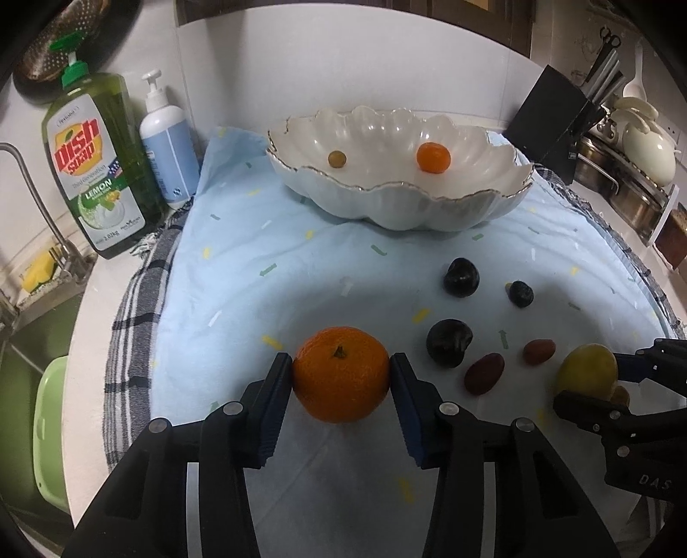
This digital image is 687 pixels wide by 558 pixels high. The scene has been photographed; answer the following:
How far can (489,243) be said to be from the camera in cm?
22.1

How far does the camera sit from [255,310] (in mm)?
176

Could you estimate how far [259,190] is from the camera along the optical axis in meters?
0.290

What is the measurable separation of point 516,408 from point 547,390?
0.032 metres

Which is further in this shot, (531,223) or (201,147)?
(201,147)

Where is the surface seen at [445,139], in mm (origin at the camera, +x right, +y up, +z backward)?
(152, 218, -311)

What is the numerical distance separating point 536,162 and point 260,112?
504mm

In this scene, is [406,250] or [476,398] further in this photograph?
[406,250]

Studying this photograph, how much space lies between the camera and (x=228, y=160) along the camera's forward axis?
29.8 cm

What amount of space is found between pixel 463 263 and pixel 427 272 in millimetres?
31

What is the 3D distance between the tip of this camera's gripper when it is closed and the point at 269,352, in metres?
0.051

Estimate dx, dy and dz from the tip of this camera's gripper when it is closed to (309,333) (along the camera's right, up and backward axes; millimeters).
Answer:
(-19, 8, -35)

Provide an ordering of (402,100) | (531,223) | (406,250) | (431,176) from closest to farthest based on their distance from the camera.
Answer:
(406,250), (531,223), (431,176), (402,100)

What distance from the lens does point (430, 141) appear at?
1.061 feet

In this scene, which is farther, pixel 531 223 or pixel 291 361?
pixel 531 223

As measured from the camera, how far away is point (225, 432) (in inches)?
2.48

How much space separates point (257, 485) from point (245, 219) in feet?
0.767

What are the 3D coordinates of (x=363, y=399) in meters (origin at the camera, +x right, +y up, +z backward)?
(0.009, -0.043, -0.100)

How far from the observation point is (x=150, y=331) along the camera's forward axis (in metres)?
0.164

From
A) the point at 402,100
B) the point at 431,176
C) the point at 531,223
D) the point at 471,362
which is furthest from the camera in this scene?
the point at 402,100

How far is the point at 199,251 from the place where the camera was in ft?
0.711

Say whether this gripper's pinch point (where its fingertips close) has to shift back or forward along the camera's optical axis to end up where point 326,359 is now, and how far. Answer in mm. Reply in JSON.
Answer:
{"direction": "back", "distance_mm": 25}

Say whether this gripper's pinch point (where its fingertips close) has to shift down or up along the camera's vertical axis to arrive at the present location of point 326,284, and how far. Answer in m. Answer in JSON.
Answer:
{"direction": "up", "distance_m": 0.040}

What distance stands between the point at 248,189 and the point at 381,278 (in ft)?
0.691

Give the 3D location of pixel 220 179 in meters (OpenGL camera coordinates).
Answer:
(-0.157, 0.148, -0.299)

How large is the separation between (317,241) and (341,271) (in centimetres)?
3.9

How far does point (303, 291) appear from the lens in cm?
18.7
